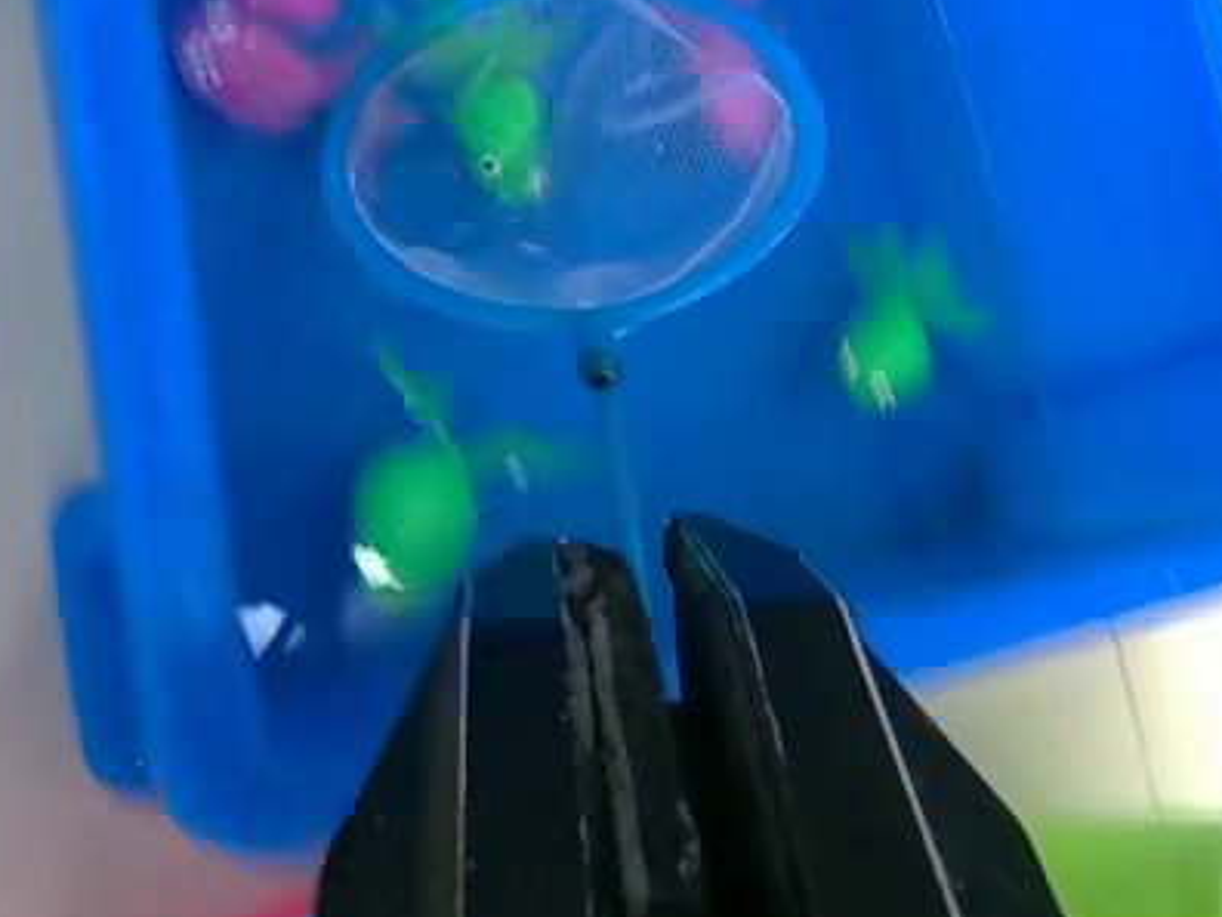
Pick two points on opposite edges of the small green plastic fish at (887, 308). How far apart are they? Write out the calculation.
Actual size ≈ 3.1 cm
Edge pixels: (851, 253), (932, 377)
Size in the image = √((932 − 851)² + (377 − 253)²) = 148 px
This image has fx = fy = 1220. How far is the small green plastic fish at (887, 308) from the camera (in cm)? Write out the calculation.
Distance = focal length × actual size ÷ size in the image = 1220 × 3.1 ÷ 148 = 25.6 cm
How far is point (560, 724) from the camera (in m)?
0.067
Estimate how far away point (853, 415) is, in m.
0.244
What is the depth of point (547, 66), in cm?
19.2
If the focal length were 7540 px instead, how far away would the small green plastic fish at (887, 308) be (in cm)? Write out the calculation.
Distance = focal length × actual size ÷ size in the image = 7540 × 3.1 ÷ 148 = 157.9 cm
